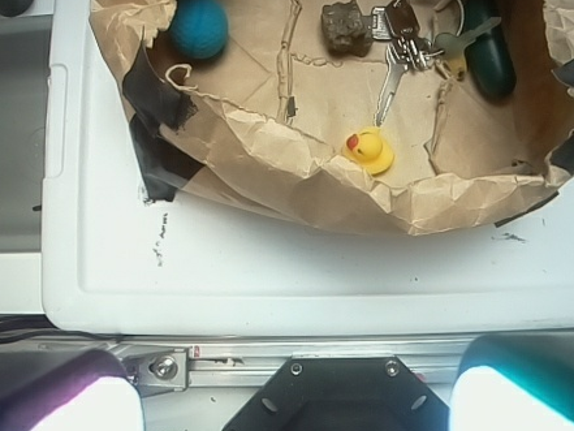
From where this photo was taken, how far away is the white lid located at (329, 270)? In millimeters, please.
approx. 286 mm
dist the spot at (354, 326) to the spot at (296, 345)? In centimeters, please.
approx. 4.1 cm
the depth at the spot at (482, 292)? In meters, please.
approx. 0.281 m
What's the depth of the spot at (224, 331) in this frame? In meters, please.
approx. 0.284 m
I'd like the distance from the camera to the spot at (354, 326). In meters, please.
approx. 0.281 m
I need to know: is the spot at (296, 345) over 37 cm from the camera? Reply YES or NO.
NO
